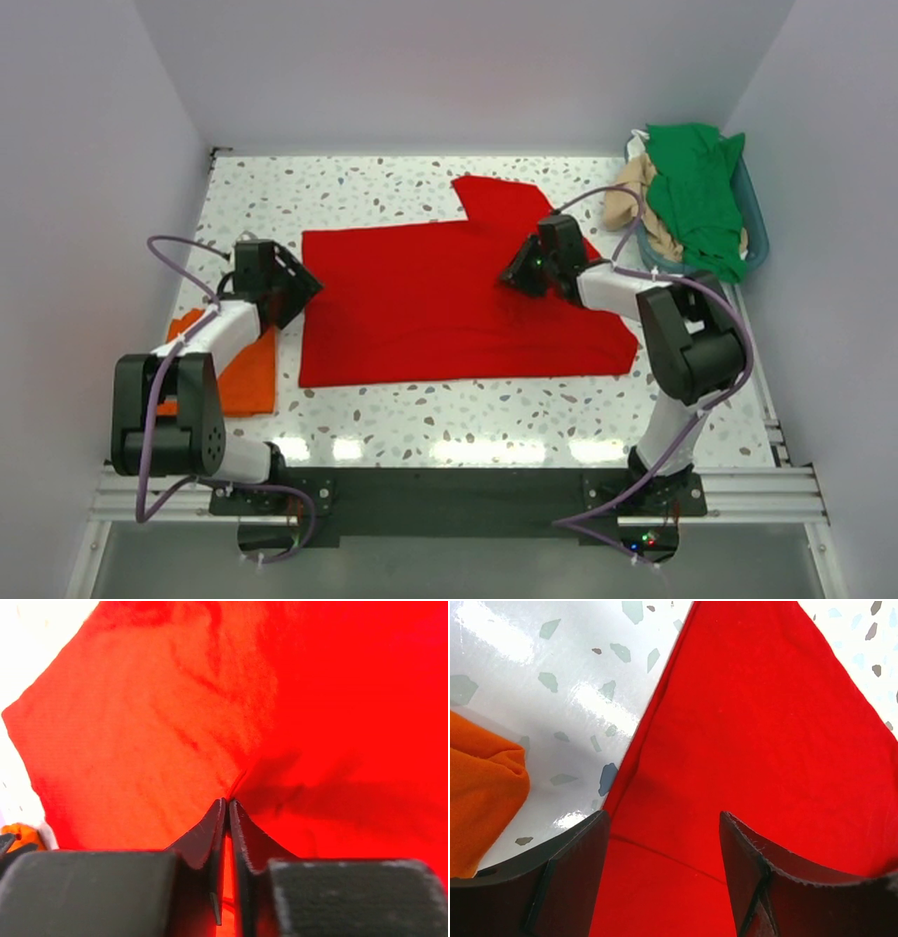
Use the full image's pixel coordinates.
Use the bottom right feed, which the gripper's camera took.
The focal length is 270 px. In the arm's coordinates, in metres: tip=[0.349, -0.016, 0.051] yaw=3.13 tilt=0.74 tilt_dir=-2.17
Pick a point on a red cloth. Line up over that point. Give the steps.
Red cloth: at (744, 727)
Going straight down, the gripper lands at: (637, 794)
Error right in the image ≈ 0.088 m
Error up in the image ≈ 0.042 m
Image right, in the arm's axes = (cos(yaw), sin(yaw)) = (cos(3.13), sin(3.13)) = (-1.000, 0.012)
Image up, in the arm's axes = (-sin(yaw), cos(yaw)) = (-0.012, -1.000)
Move = error right × image right + error up × image up = 0.088 × (-1.000, 0.012) + 0.042 × (-0.012, -1.000) = (-0.089, -0.041) m
Goal = tip + move = (0.349, -0.016) + (-0.089, -0.041) = (0.260, -0.057) m
Length of the move = √((-0.089)² + (-0.041)²) = 0.098 m
Lined up to begin with (within 0.02 m)? 0.098 ≥ 0.02, so no
